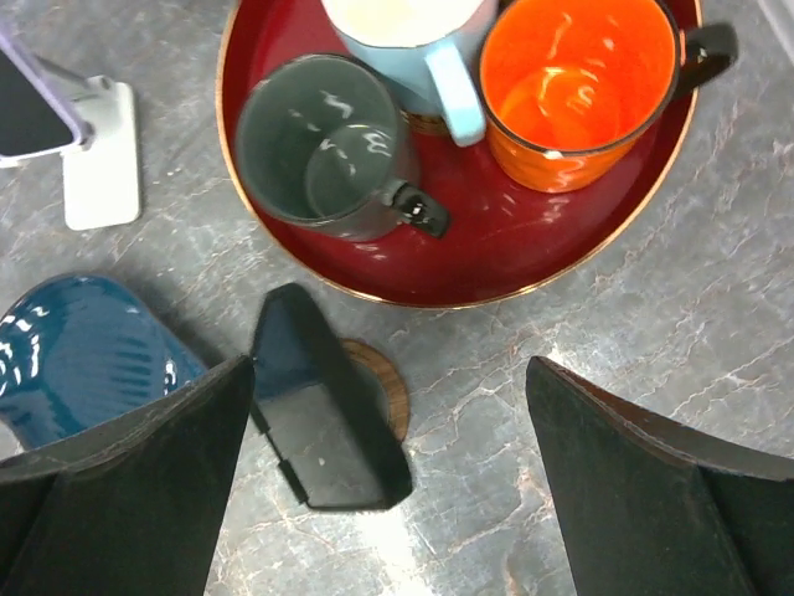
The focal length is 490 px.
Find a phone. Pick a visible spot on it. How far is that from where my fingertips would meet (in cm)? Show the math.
Where the fingertips would meet: at (388, 367), depth ≈ 14.9 cm
Phone: at (343, 460), depth ≈ 15.2 cm
Ahead = object depth - fingertip depth = 15.2 - 14.9 = 0.3 cm
Right of the fingertips ≈ -1.4 cm
Down from the fingertips ≈ 3.0 cm
Straight-line distance = sqrt(ahead^2 + right^2 + down^2) = sqrt(0.3^2 + (-1.4)^2 + 3.0^2) = 3.3 cm
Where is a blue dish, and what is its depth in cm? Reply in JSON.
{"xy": [87, 354], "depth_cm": 36.5}
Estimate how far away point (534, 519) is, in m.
0.303
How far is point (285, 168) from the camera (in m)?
0.295
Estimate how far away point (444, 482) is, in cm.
31.6
